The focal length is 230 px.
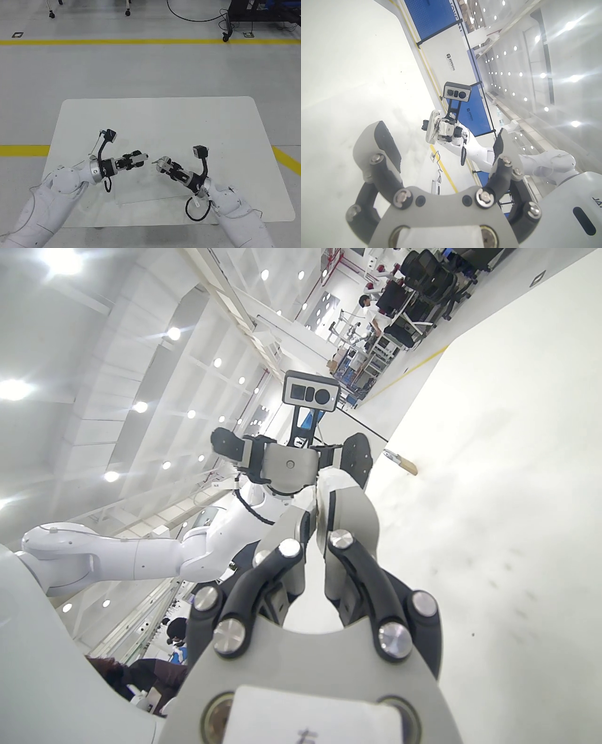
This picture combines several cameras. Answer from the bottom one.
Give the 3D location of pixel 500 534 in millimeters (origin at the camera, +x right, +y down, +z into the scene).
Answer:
(165, 45, 183)

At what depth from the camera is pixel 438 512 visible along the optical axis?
0.888ft

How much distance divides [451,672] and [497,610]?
5.7cm

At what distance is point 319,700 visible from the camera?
0.045m

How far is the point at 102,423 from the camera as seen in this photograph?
3.155 m

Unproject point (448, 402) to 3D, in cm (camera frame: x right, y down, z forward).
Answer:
(26.1, -14.3, 40.4)

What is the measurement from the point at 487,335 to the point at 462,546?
0.423 metres

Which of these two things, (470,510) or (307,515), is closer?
(307,515)

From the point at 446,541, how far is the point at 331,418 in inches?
75.57

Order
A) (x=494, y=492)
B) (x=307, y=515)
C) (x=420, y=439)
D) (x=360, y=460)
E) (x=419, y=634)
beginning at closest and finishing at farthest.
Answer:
(x=419, y=634), (x=307, y=515), (x=360, y=460), (x=494, y=492), (x=420, y=439)

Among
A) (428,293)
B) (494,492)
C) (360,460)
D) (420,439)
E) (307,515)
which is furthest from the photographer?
(428,293)

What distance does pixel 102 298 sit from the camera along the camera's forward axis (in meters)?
2.248

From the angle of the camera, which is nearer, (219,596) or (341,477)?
(219,596)

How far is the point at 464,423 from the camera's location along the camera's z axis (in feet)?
1.049

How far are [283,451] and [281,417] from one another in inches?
243.14

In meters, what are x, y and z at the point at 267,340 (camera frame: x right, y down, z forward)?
(-0.782, -3.032, 4.777)

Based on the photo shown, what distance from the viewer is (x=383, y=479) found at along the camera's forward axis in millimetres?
489

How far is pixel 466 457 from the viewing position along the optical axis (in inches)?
11.03

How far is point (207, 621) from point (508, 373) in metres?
0.417

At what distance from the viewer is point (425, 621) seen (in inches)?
2.49

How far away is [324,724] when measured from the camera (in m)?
0.042

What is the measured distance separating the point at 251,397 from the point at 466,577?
6.696 meters
